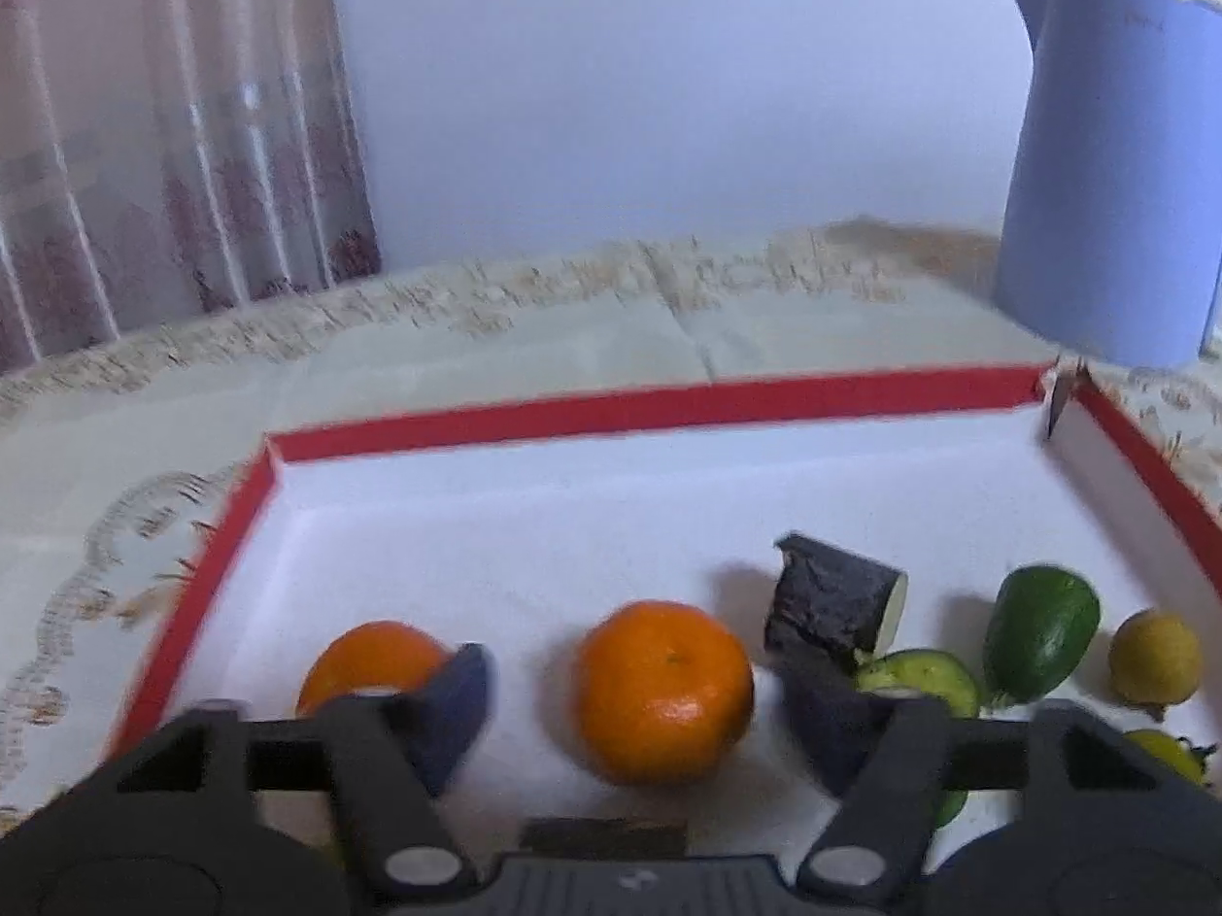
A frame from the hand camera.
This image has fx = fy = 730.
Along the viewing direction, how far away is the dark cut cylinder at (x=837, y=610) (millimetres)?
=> 166
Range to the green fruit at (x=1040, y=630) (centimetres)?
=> 16.4
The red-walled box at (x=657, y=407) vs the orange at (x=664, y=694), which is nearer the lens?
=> orange
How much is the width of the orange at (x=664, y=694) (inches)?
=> 1.6
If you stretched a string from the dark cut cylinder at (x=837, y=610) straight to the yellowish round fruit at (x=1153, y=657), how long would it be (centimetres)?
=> 9.1
